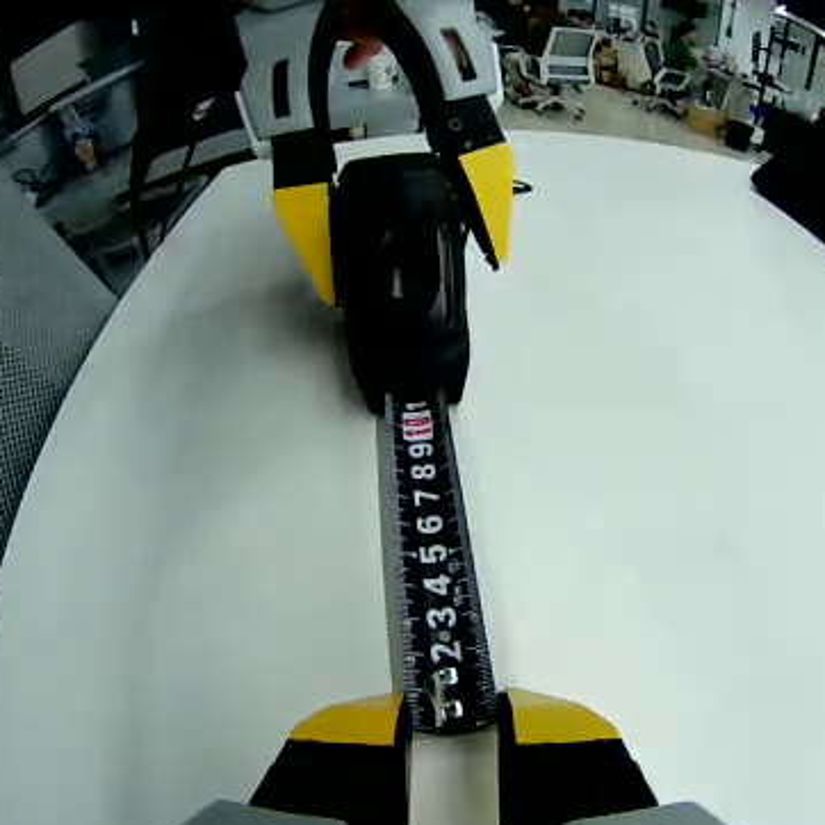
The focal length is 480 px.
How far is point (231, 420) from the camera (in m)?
0.189
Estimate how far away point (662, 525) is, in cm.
15.5
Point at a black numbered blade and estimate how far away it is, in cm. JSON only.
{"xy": [450, 684], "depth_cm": 11.4}
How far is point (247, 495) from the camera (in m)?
0.167
